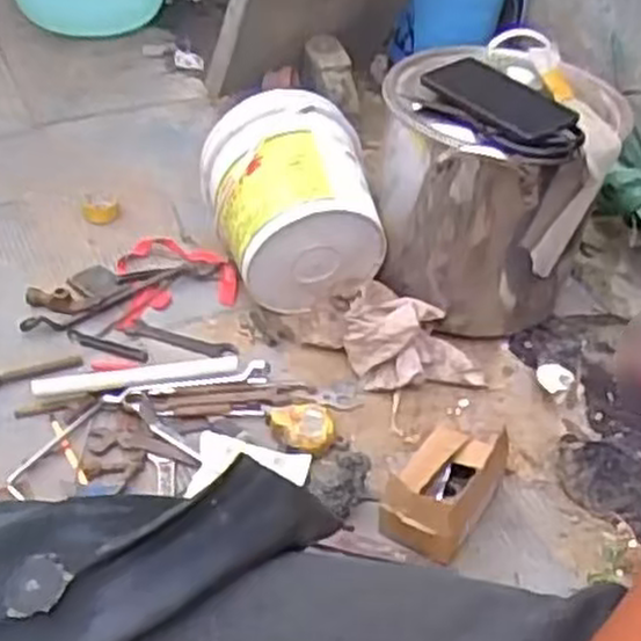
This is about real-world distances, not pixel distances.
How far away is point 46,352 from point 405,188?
460 mm

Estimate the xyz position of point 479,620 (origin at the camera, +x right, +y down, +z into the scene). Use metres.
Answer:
(0.058, 0.110, 0.313)

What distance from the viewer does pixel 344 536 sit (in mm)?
853

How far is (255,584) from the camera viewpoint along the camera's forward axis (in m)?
0.294

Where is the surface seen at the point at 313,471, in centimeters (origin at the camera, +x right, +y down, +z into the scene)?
(-0.8, 16.2, 92.2)

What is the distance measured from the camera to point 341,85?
1.372 metres

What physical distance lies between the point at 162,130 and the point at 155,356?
1.642 ft

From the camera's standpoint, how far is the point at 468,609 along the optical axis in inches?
12.53

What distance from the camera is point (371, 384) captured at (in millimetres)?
1017

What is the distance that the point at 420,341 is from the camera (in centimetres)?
102.8

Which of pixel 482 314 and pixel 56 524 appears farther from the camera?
pixel 482 314

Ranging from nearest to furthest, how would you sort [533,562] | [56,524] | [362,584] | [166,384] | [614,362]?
1. [56,524]
2. [362,584]
3. [533,562]
4. [166,384]
5. [614,362]

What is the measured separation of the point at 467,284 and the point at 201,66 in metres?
0.686

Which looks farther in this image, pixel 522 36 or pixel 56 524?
pixel 522 36

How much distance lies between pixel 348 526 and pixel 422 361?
0.236 meters

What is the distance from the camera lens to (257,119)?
3.433ft

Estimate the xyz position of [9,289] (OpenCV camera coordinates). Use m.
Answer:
(-0.390, -0.039, 1.076)

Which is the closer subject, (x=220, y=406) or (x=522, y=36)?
(x=220, y=406)

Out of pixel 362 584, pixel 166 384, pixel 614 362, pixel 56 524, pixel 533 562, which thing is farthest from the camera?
pixel 614 362

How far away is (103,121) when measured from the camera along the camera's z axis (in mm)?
1355

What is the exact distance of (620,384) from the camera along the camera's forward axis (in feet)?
3.379

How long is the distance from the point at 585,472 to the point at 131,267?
614mm

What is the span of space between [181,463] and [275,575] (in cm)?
63.0
